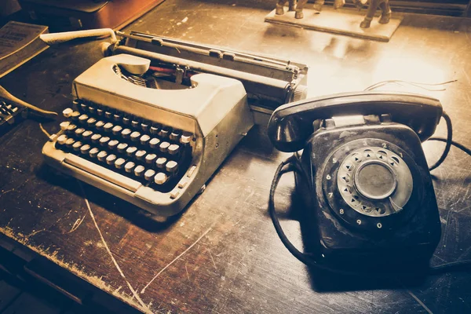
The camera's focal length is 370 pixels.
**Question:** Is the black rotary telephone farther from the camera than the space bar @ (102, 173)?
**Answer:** nope

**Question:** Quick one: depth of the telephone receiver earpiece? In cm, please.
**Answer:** about 46.8 centimeters

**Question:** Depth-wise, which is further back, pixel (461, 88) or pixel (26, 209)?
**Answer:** pixel (461, 88)

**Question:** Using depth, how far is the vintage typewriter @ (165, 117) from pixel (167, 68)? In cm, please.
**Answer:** about 15.2 centimeters

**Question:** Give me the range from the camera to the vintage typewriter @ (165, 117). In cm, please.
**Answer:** about 52.9 centimeters

